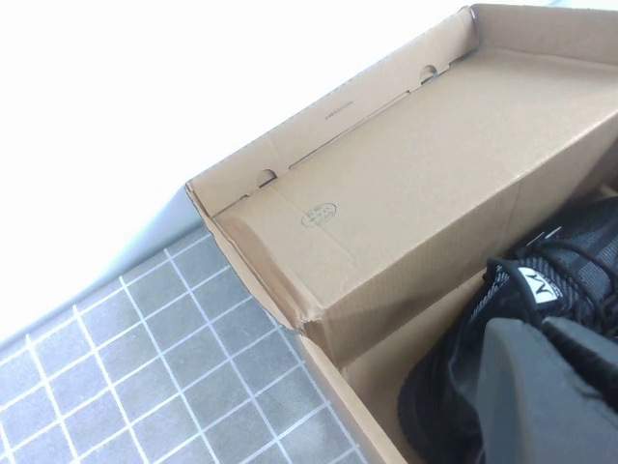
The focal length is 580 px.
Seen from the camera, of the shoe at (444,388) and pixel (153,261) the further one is pixel (153,261).
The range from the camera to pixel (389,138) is 52 cm.
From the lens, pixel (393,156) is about 50 cm away.
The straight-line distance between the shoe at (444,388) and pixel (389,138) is 24 cm.
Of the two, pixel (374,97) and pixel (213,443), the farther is pixel (374,97).
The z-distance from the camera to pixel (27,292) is 53 cm.
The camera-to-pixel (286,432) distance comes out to 47 cm.
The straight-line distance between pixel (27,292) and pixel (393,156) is 34 cm.
